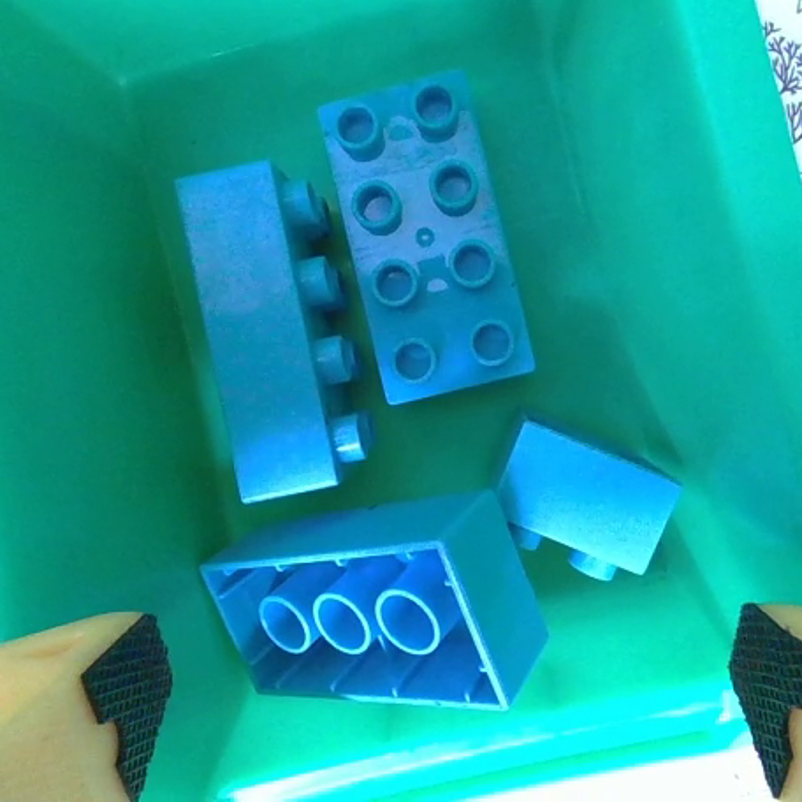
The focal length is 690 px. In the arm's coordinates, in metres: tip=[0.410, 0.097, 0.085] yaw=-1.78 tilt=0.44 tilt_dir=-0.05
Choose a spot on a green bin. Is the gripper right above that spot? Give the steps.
Green bin: at (16, 398)
Where the gripper would land: (457, 602)
Offset right in the picture ≈ -0.064 m
Offset up in the picture ≈ 0.033 m
Picture right, in the arm's axes = (cos(yaw), sin(yaw)) = (cos(-1.78), sin(-1.78)) = (-0.208, -0.978)
Picture up, in the arm's axes = (-sin(yaw), cos(yaw)) = (0.978, -0.208)
Move = offset right * picture right + offset up * picture up = -0.064 * (-0.208, -0.978) + 0.033 * (0.978, -0.208) = (0.046, 0.056) m
Target = tip + move = (0.410, 0.097) + (0.046, 0.056) = (0.456, 0.153) m
Length of the move = sqrt(0.046^2 + 0.056^2) = 0.072 m
Lined up (within 0.02 m)? 0.072 >= 0.02, so no
